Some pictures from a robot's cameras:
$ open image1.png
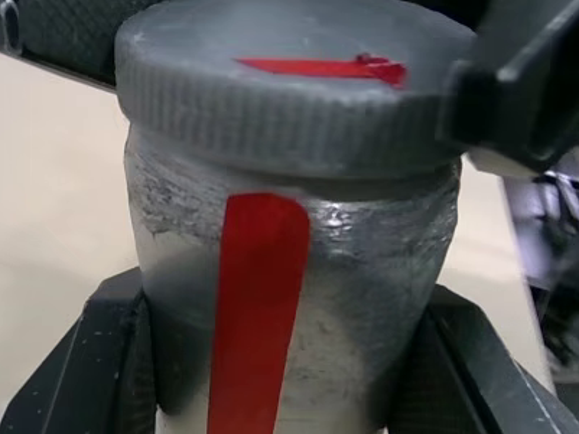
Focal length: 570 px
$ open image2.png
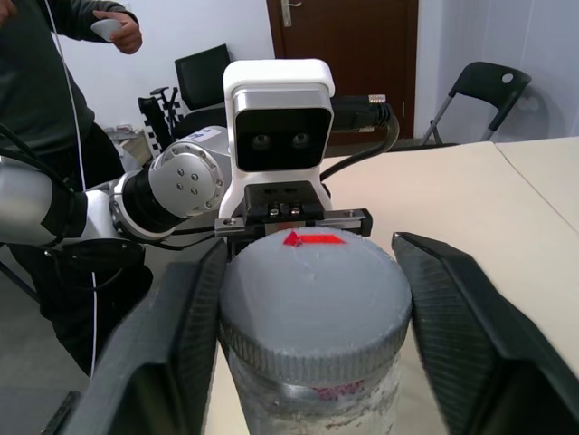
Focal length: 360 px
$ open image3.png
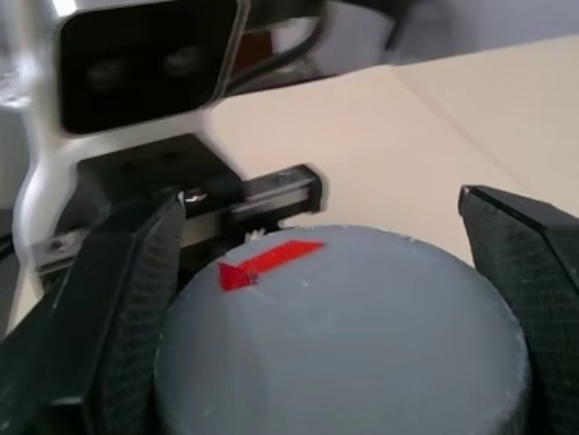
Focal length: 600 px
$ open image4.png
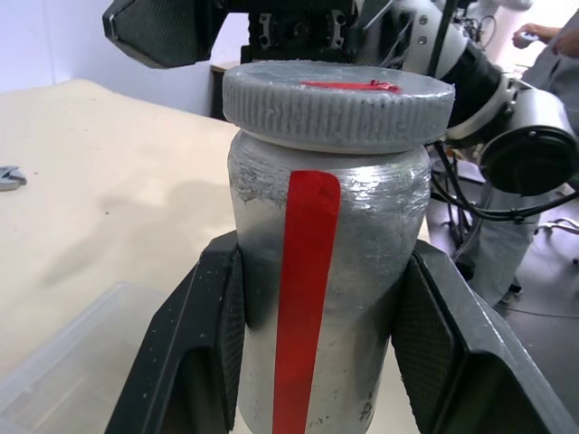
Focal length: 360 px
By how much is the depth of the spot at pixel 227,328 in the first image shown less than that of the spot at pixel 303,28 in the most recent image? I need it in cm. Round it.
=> 9 centimetres
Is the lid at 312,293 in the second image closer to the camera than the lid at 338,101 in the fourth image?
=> nope
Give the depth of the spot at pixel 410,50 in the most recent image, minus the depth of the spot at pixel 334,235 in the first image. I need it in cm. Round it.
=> 17 centimetres
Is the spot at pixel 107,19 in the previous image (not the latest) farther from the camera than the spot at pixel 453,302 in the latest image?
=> yep
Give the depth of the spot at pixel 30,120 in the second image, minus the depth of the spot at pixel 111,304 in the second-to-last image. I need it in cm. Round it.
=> 80 centimetres
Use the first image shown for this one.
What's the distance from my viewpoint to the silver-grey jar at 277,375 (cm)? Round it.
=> 7 centimetres
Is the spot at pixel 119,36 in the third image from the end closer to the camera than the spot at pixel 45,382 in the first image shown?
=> nope
